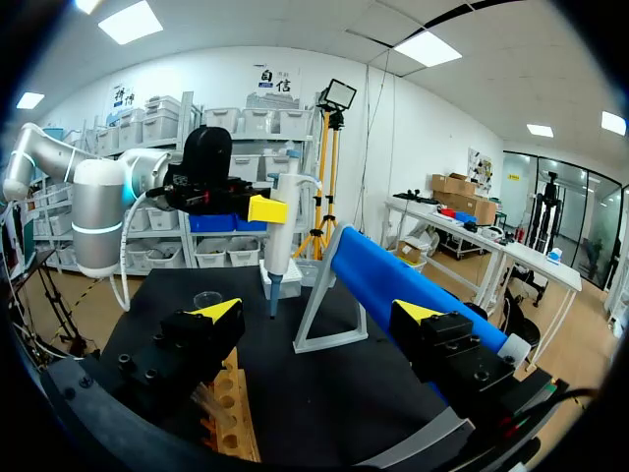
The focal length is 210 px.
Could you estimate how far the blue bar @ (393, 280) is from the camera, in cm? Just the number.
19.4

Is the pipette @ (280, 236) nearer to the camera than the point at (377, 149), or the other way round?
pipette @ (280, 236)

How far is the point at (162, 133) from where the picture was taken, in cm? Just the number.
130.0

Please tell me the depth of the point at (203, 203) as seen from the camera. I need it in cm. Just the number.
21.1

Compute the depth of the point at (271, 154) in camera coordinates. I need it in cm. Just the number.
158.8

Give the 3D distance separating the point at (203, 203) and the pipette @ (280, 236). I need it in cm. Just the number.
9.9

